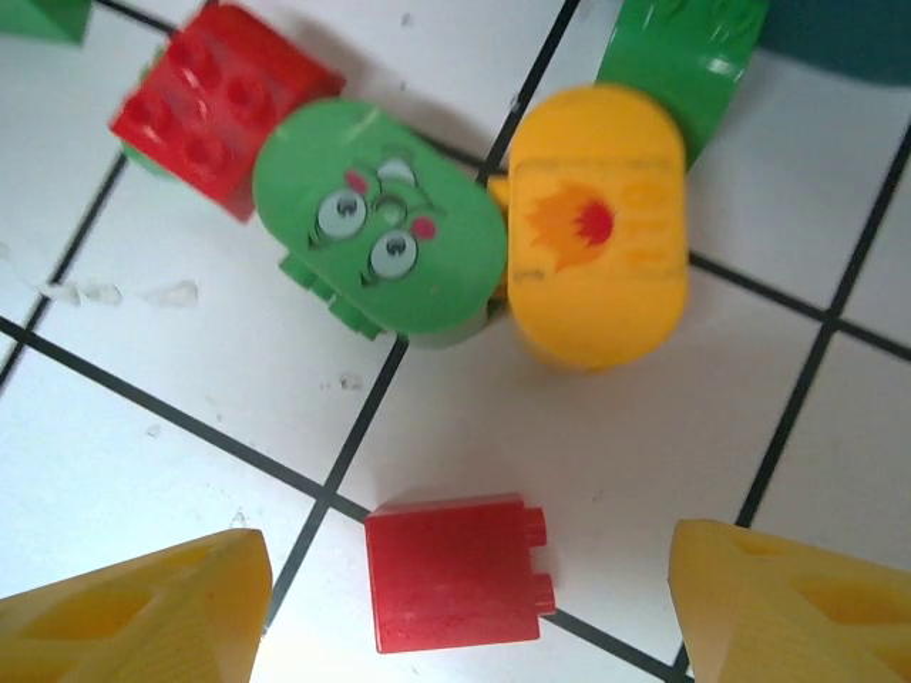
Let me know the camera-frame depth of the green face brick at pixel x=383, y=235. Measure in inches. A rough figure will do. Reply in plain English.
The green face brick at pixel x=383, y=235 has a depth from the camera of 5 inches.
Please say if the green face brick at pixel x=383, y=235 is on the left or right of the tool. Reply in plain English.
The green face brick at pixel x=383, y=235 lies to the gripper's left.
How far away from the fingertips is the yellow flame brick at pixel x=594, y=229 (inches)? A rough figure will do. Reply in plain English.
The gap from the gripper tips to the yellow flame brick at pixel x=594, y=229 is around 3 inches.
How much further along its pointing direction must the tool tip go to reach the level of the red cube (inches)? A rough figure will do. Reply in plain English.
Only counting the approach direction, the red cube is forward of the fingertip plane by 1 inch.
